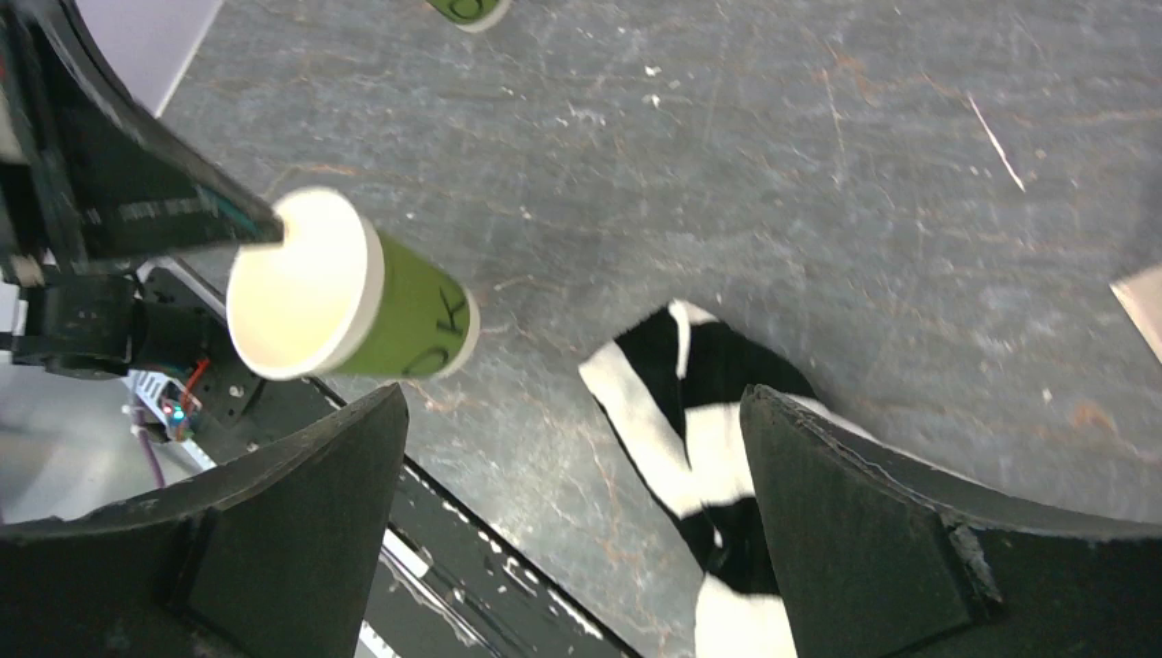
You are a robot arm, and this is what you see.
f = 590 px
(1) Grasp planning: width of the cup @ (x=313, y=318)? No need to be exact.
Solution: Approx. 7 cm.
(2) I'd like the distance from the camera to the cup @ (x=313, y=318). No need to be exact.
Solution: Approx. 30 cm.
(3) Estimate the physical length of the cup @ (x=313, y=318) from the picture. No need to be exact.
Solution: Approx. 11 cm.
